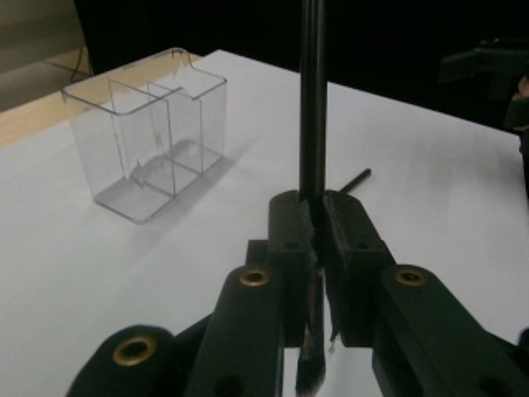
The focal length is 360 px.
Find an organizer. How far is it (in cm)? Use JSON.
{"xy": [147, 110], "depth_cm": 24.9}
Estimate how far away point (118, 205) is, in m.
0.294
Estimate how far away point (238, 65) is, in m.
0.583
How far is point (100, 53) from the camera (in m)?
1.256
